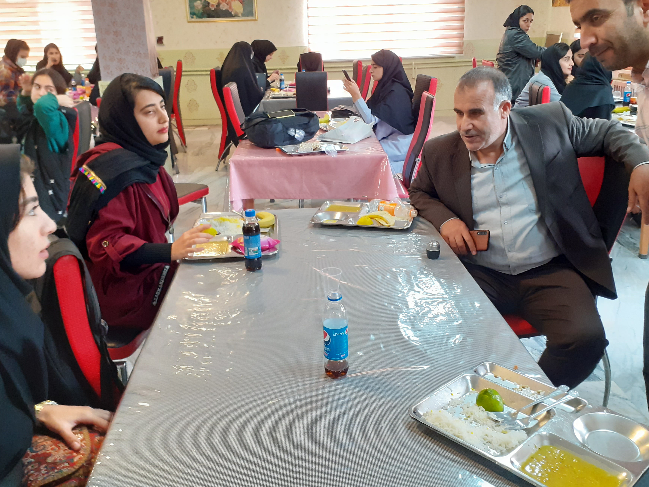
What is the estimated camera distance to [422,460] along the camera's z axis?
895 mm

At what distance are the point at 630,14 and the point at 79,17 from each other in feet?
26.9

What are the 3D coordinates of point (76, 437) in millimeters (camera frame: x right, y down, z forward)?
(-494, 386, 1086)

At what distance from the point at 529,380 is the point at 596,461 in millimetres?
210

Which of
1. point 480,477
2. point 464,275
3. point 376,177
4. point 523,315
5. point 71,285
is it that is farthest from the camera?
point 376,177

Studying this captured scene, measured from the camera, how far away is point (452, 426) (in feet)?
3.10

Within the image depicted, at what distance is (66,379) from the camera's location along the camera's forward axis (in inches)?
48.2

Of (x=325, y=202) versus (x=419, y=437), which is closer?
(x=419, y=437)

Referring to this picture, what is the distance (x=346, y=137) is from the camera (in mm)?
3256

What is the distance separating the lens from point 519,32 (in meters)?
5.60

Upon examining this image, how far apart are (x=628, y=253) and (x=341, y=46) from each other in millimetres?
5889

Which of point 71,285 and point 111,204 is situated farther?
point 111,204

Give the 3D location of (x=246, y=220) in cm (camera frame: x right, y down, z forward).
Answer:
(-25, -7, 172)

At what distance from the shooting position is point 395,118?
3891 mm

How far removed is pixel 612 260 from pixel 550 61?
199 centimetres

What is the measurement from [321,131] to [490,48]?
5595 millimetres

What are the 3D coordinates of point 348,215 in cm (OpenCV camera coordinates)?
(9, -10, 201)

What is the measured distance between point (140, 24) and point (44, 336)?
371 cm

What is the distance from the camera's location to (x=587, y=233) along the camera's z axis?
1.83 metres

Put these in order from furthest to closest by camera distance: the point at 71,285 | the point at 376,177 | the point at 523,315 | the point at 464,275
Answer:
the point at 376,177 → the point at 523,315 → the point at 464,275 → the point at 71,285

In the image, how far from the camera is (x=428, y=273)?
157cm

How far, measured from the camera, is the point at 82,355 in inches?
47.9
